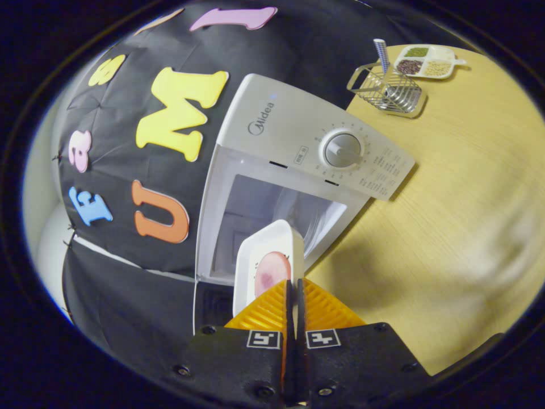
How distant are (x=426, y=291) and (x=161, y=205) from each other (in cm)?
86.8

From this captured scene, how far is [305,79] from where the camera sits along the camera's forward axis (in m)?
0.440

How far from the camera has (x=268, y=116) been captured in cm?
13.9

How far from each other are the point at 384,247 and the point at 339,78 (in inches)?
22.45

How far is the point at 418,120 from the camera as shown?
0.187 meters

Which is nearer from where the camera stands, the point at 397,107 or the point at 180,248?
the point at 397,107

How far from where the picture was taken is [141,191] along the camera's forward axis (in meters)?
0.631

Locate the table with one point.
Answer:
(462, 199)

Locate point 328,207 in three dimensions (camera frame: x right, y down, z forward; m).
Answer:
(0.094, 0.005, 0.299)

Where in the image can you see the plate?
(263, 255)

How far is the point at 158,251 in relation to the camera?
0.781m

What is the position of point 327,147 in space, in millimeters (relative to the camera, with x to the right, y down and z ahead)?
(52, -62, 162)

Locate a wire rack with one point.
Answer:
(388, 91)

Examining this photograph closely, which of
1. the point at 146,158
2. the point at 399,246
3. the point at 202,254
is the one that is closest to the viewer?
the point at 399,246

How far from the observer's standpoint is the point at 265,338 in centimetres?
6.0

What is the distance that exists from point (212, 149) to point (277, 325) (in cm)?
61.9

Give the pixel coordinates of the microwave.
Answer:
[292,170]

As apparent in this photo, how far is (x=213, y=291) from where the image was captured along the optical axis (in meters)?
0.327

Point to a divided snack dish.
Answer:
(424, 61)

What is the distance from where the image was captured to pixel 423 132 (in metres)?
0.180

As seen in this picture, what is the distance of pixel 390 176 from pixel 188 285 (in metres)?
0.841

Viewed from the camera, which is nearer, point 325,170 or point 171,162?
point 325,170
